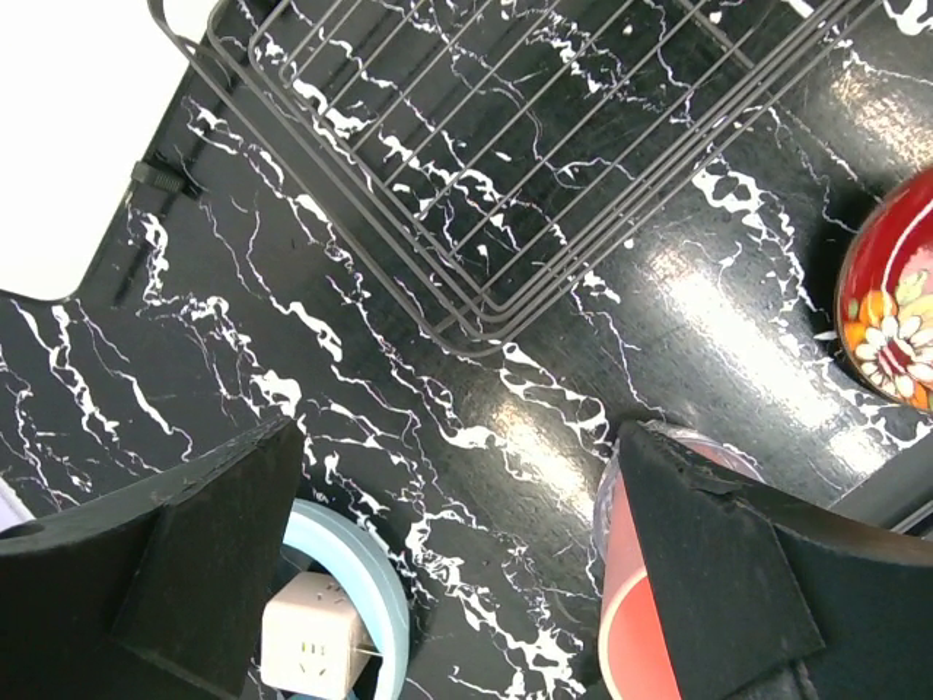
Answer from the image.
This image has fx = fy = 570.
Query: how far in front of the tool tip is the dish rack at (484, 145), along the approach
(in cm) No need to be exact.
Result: Approx. 25 centimeters
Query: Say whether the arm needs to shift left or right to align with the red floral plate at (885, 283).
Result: Right
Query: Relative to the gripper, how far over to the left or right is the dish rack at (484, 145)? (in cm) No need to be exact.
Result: 1 centimeter to the right
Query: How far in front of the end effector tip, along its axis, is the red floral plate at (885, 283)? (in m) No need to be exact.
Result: Approx. 0.12 meters
